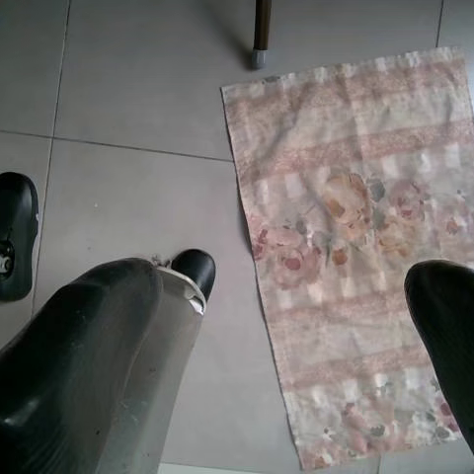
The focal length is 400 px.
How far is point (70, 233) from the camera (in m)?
0.623
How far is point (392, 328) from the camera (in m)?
0.642
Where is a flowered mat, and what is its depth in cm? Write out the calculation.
Location: (370, 237)
Opposite edges: (339, 65), (416, 447)
Size in the image = √((416 − 339)² + (447 − 65)²) = 390 px
True size ≈ 63.1 cm
Depth = focal length × true size / size in the image = 400 × 63.1 / 390 = 64.7 cm
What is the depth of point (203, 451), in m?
0.634
